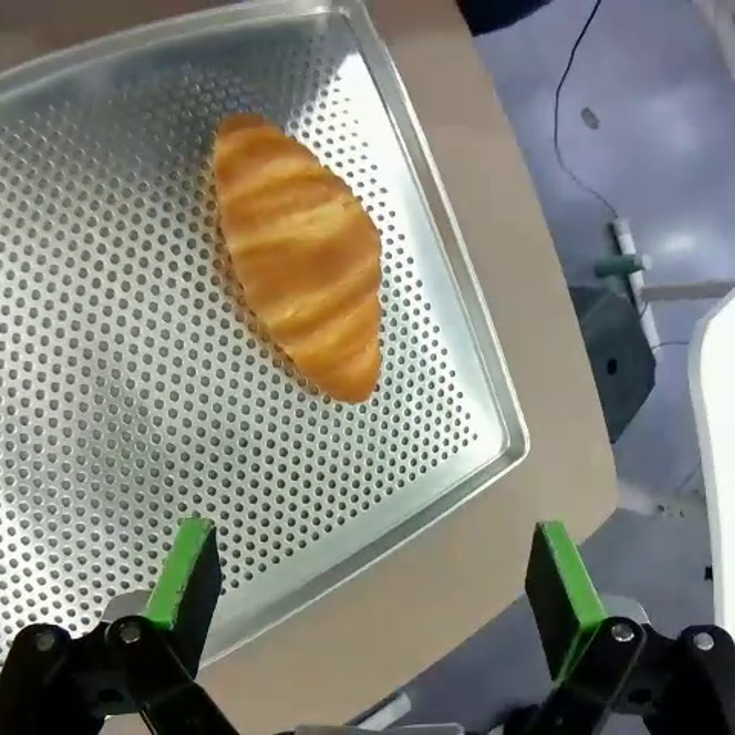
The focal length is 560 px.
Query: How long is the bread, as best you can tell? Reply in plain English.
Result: In real life, the bread is about 13.9cm long.
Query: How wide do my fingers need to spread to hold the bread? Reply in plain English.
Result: The width across the bread works out to 6.8cm.
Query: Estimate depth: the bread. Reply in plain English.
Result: From the lens, the bread is about 22.9cm away.
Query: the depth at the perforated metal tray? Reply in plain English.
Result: From the look of it, the perforated metal tray is 21.9cm from the camera.
